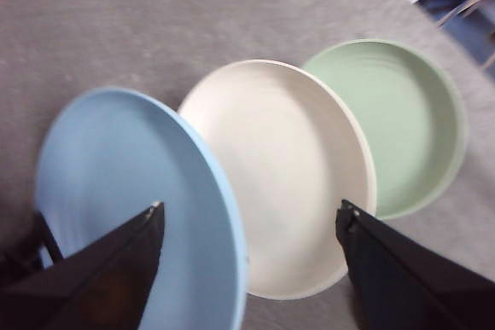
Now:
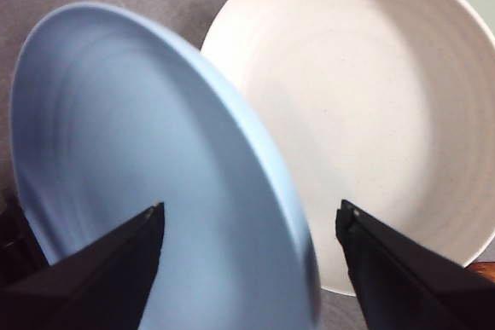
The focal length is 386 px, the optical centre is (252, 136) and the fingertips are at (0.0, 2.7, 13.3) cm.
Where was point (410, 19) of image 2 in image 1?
[312, 104]
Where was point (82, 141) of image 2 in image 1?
[93, 180]
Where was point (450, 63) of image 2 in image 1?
[336, 132]
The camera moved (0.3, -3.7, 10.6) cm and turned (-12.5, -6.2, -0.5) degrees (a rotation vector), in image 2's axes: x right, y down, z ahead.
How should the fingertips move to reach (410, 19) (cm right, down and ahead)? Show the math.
In image 1: (312, 104)
Lens distortion: small
With the camera's turn undone = (312, 104) rotated by (12.5, 6.2, 0.5) degrees = (360, 15)
Shift in x = 360 − 410 = -50 px
Pixels from centre = 360 − 252 = 108 px
Depth = (focal length × move right − pixels from centre × move ahead) / shift = (386 × 0.3 − 108 × 10.6) / (-50) = (115.8 − 1144.8) / (-50) = -1029 / (-50) = 20.6 cm
Right of the camera = (x − centre x) × depth / focal length = (410 − 252) × 20.6 / 386 = 8.4 cm
Down from the camera = (y − centre y) × depth / focal length = (19 − 136) × 20.6 / 386 = -6.2 cm
From the fingertips = (right, down, depth) − fingertips = (8.4, -6.2, 20.6) − (0.0, 2.7, 13.3) = (8.4, -8.9, 7.3) cm
Would closing now pinch that exact spot? no
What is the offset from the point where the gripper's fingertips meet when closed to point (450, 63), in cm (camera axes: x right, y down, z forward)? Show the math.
In image 1: (336, 132)
Lens distortion: small
With the camera's turn undone = (336, 132) rotated by (12.5, 6.2, 0.5) degrees = (384, 46)
Shift in x = 384 − 450 = -66 px
Pixels from centre = 384 − 252 = 132 px
Depth = (focal length × move right − pixels from centre × move ahead) / shift = (386 × 0.3 − 132 × 10.6) / (-66) = (115.8 − 1399.2) / (-66) = -1283.4 / (-66) = 19.4 cm
Right of the camera = (x − centre x) × depth / focal length = (450 − 252) × 19.4 / 386 = 10.0 cm
Down from the camera = (y − centre y) × depth / focal length = (63 − 136) × 19.4 / 386 = -3.7 cm
From the fingertips = (right, down, depth) − fingertips = (10.0, -3.7, 19.4) − (0.0, 2.7, 13.3) = (10.0, -6.4, 6.1) cm
Would closing now pinch that exact spot? no
